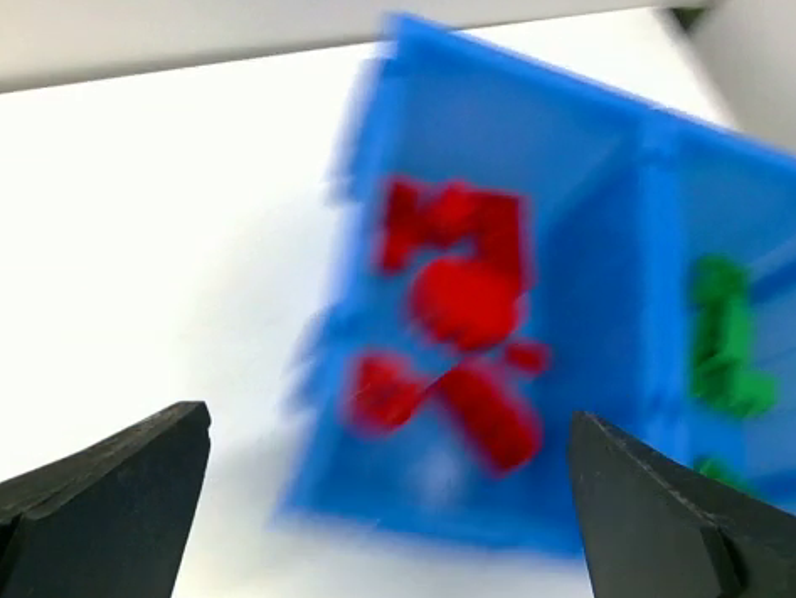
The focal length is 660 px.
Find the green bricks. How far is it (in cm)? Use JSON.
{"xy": [722, 336], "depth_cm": 41.8}
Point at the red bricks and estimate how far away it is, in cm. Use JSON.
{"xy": [453, 293], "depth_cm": 36.9}
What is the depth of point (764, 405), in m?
0.408
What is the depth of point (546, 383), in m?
0.382
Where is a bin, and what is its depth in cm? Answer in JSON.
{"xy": [512, 159], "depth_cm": 38.7}
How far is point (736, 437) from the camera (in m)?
0.426
